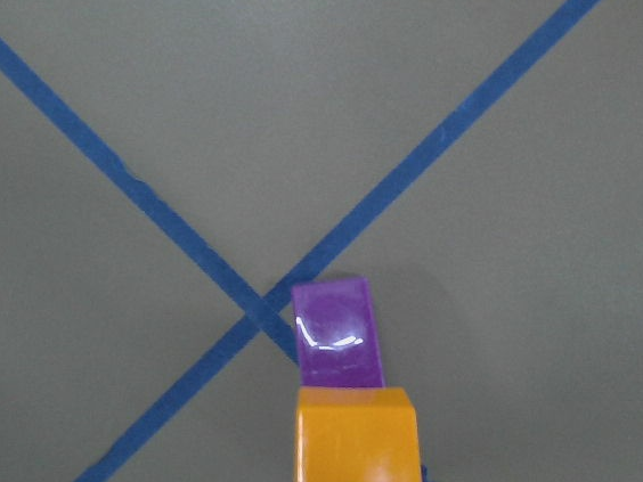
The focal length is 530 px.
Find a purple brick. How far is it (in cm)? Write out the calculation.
Location: (338, 333)
Edge pixels: (297, 340), (376, 331)
Span in the image = sqrt((376 - 297)**2 + (340 - 331)**2) = 80 px
True span ~ 3.1 cm
Depth = focal length * true span / span in the image = 530 * 3.1 / 80 = 20.5 cm
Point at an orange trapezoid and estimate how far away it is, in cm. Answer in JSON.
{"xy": [357, 458], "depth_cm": 14.4}
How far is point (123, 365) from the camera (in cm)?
23.4
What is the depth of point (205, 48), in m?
0.227
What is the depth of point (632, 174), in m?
0.223
